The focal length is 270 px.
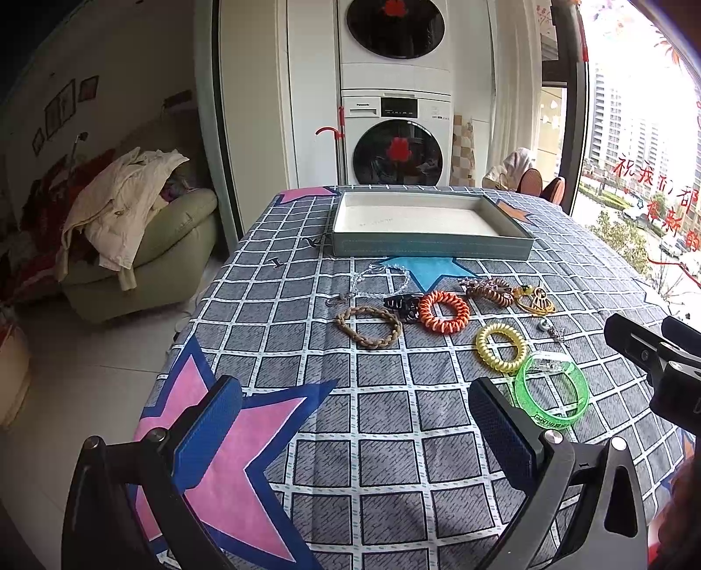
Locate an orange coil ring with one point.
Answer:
(444,311)

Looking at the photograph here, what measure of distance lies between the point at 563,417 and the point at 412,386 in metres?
0.136

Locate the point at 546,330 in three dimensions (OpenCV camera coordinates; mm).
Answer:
(204, 32, 232)

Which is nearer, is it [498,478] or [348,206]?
[498,478]

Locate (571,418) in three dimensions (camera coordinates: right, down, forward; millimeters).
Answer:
(169, 92, 144)

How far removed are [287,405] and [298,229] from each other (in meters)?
0.326

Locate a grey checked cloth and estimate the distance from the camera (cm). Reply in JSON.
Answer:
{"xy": [333, 461], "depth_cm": 15.4}

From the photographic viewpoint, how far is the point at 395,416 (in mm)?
180

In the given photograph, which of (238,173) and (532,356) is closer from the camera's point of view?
(532,356)

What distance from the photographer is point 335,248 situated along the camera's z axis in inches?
13.86

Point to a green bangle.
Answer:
[552, 390]

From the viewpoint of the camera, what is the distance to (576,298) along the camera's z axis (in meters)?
0.271

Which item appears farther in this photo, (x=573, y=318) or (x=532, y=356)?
(x=573, y=318)

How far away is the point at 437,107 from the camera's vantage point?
1.127m

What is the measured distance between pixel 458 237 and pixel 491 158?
4.231ft

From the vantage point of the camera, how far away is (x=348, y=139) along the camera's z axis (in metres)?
1.244

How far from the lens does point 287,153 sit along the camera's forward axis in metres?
1.065

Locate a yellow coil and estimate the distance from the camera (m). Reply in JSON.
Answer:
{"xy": [502, 347], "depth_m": 0.223}

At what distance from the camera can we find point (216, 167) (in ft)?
3.379

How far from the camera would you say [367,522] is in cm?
11.9

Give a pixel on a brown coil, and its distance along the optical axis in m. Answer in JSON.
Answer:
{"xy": [487, 290], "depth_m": 0.257}

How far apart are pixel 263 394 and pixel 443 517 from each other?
6.29 inches

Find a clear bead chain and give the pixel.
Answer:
[381, 281]
